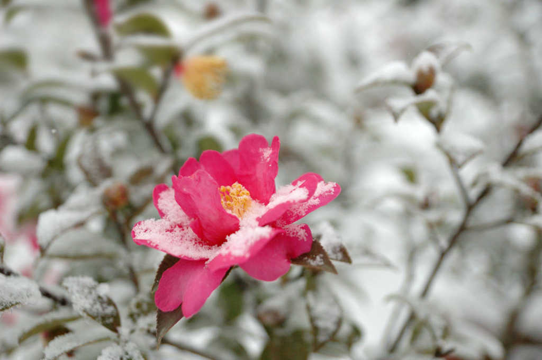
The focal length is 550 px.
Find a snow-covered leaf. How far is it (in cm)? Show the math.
Location: (222, 26)
Endpoints: (183, 42), (261, 14)
Size in the image = sqrt((261 - 183)**2 + (42 - 14)**2) = 83 px
True size ~ 4.4 cm
Distance from the camera = focal length * true size / size in the image = 550 * 4.4 / 83 = 29.2 cm
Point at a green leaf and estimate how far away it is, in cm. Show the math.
Location: (48, 323)
Endpoints: (18, 336), (74, 313)
Size in the image = sqrt((74 - 18)**2 + (336 - 313)**2) = 61 px
True size ~ 2.4 cm
Distance from the camera = focal length * true size / size in the image = 550 * 2.4 / 61 = 21.6 cm
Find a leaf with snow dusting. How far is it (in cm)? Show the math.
Location: (68, 215)
Endpoints: (37, 237), (98, 194)
Size in the image = sqrt((98 - 37)**2 + (237 - 194)**2) = 75 px
True size ~ 3.1 cm
Distance from the camera = focal length * true size / size in the image = 550 * 3.1 / 75 = 22.7 cm
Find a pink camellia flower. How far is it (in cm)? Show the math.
Location: (229, 222)
Endpoints: (154, 296), (310, 173)
Size in the image = sqrt((310 - 154)**2 + (296 - 173)**2) = 199 px
True size ~ 6.4 cm
Distance from the camera = focal length * true size / size in the image = 550 * 6.4 / 199 = 17.7 cm
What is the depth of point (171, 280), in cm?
17.4
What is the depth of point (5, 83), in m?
0.355
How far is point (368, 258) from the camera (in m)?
0.238
